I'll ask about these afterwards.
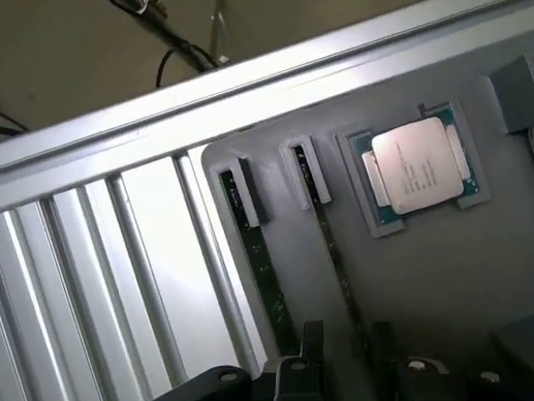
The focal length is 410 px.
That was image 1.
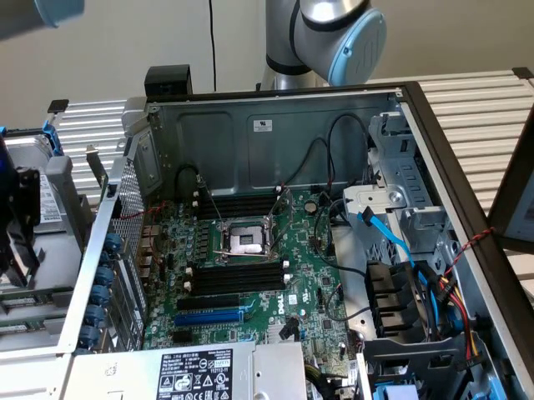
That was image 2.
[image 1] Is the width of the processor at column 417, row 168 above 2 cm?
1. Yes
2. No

1

